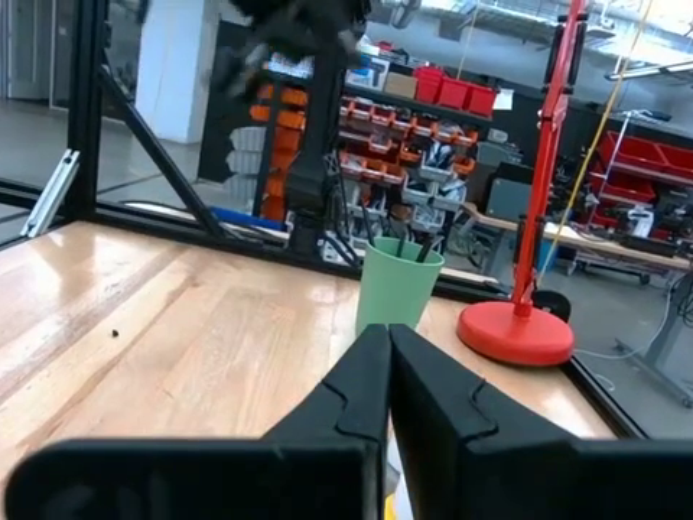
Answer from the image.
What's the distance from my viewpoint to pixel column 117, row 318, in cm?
Approx. 48.4 centimeters.
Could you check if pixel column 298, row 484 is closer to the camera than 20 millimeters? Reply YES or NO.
NO.
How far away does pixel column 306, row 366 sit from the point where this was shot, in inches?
Approx. 18.9 inches.
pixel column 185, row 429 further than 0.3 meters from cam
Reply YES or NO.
YES.
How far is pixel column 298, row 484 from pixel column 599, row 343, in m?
Approx. 3.443 meters.
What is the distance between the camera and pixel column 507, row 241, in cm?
Approx. 263.5 centimeters.
